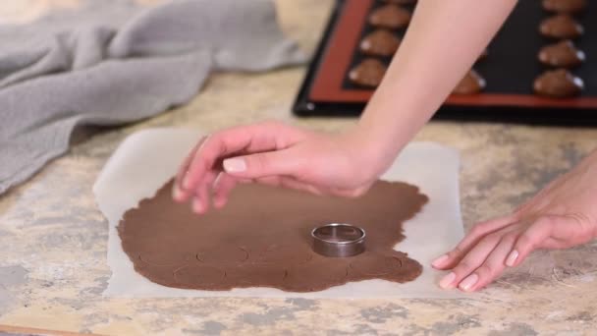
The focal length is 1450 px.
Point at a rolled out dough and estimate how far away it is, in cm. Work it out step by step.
Pixel: (268, 239)
Edges: (124, 245), (404, 236)
Apparent span = sqrt((404 - 124)**2 + (245 - 236)**2) = 280 px
Actual span ~ 23.1 cm
Depth = focal length * actual span / apparent span = 1450 * 23.1 / 280 = 119.6 cm
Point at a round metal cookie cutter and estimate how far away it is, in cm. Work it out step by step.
Pixel: (339, 240)
Edges: (313, 240), (364, 241)
Apparent span = sqrt((364 - 313)**2 + (241 - 240)**2) = 51 px
Actual span ~ 4.1 cm
Depth = focal length * actual span / apparent span = 1450 * 4.1 / 51 = 116.6 cm
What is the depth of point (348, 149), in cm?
110.2
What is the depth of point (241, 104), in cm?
154.7
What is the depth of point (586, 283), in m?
1.107
